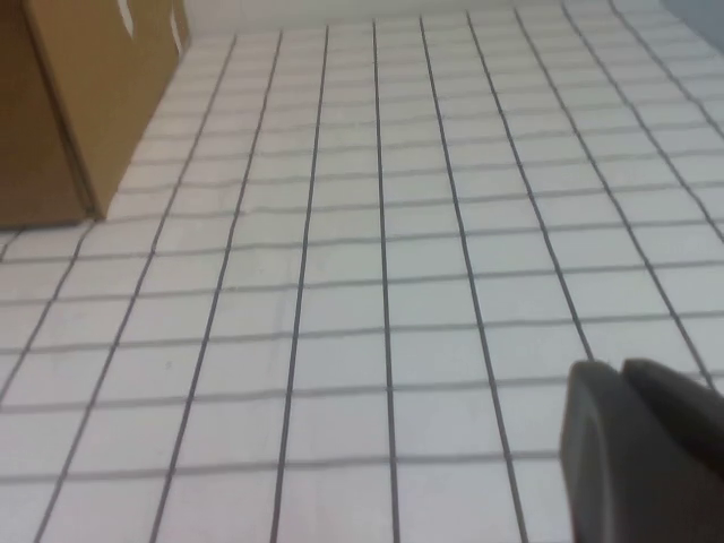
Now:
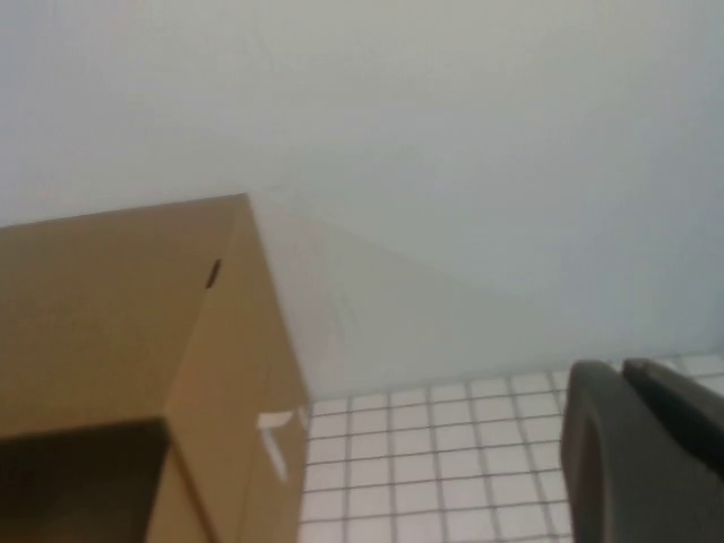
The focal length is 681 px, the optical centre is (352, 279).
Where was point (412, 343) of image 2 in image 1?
out of view
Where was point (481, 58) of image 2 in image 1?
out of view
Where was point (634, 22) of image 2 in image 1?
out of view
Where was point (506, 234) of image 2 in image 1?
out of view
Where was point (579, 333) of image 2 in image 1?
out of view
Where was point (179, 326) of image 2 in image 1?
out of view
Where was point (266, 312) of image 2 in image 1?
out of view
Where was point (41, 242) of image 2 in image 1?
out of view
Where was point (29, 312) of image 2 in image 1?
out of view
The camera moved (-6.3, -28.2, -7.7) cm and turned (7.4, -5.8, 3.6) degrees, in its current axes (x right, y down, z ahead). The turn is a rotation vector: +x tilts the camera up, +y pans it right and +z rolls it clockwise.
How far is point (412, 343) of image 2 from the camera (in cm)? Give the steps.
In image 1: out of view, so can't triangulate
Depth by eye ≈ 75.9 cm
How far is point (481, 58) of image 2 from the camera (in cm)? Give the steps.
In image 1: out of view, so can't triangulate
Depth by eye ≈ 58.2 cm
